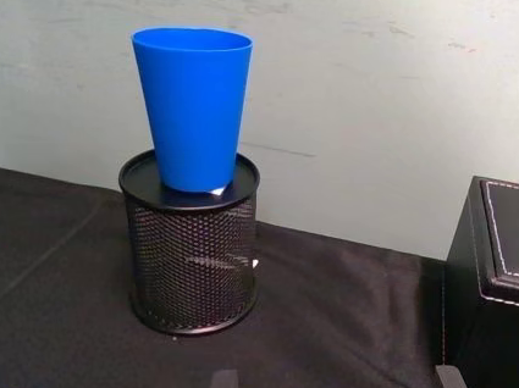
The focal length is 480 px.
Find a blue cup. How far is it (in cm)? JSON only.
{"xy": [192, 68], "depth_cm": 22.8}
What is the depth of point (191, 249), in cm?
27.3
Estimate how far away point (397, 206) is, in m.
0.686
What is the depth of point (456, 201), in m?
0.659
